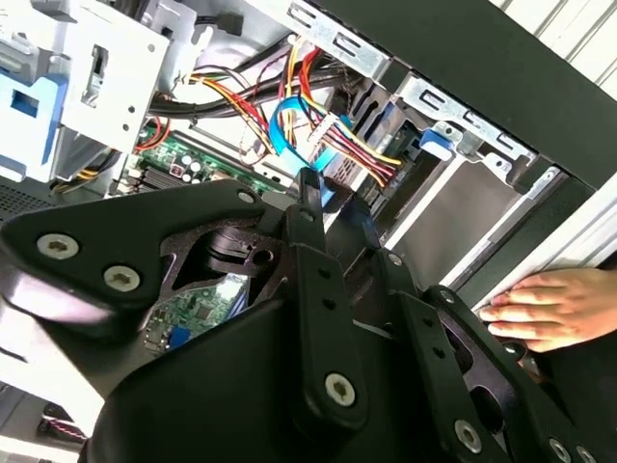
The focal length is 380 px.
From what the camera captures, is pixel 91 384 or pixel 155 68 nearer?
pixel 91 384

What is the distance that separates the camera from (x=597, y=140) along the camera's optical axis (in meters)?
0.184

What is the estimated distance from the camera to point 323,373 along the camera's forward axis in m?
0.066

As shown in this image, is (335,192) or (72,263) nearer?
(72,263)

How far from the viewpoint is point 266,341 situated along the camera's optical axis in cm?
7.6

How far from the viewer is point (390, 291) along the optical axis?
107mm

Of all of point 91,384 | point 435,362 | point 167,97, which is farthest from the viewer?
point 167,97

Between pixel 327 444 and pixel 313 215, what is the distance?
72 millimetres

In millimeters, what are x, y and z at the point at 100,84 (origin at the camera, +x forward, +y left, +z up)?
(178, 97, 69)

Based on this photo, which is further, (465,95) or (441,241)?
(441,241)

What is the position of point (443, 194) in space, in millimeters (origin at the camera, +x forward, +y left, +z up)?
(317, -114, 29)

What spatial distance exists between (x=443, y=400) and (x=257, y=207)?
6.7cm

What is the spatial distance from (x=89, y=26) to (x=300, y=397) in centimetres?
17.7

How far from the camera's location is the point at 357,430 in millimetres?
60

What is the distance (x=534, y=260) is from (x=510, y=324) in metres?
0.080

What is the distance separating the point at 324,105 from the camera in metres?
0.323

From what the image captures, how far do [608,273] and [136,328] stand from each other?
51.4 centimetres

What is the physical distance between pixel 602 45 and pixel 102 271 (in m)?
0.417

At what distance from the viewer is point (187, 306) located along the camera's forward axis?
17.57 inches

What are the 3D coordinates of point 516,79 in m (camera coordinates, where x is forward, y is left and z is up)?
(0.168, -0.093, 0.067)

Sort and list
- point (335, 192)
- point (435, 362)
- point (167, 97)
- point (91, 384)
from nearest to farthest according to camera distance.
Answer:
point (91, 384) < point (435, 362) < point (335, 192) < point (167, 97)

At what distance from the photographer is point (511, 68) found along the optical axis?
0.165m

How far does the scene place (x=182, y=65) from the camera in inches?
10.47
